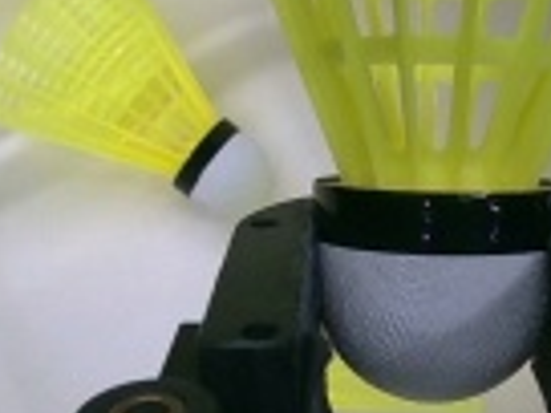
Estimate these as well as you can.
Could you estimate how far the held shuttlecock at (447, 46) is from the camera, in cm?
It's roughly 9.6 centimetres from the lens.

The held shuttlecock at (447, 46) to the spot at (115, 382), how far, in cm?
roughly 20.5 centimetres

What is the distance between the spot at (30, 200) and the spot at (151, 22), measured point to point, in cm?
That's roughly 7.3 centimetres.

